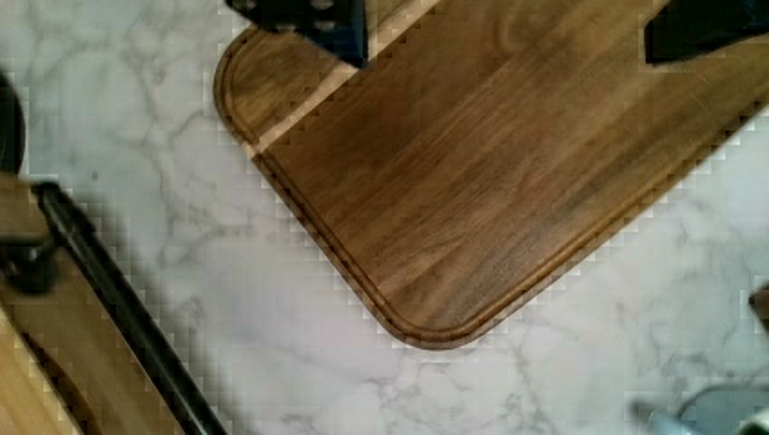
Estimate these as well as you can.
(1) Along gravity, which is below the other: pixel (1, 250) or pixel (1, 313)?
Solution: pixel (1, 250)
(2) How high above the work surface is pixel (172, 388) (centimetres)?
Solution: 9.1 centimeters
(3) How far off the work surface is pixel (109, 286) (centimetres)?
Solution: 8.9 centimeters
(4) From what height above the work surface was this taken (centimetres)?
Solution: 44.3 centimeters
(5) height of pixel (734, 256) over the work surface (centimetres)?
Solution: 0.0 centimeters
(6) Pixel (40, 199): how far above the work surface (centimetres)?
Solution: 7.7 centimeters
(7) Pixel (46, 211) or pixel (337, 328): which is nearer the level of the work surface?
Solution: pixel (337, 328)
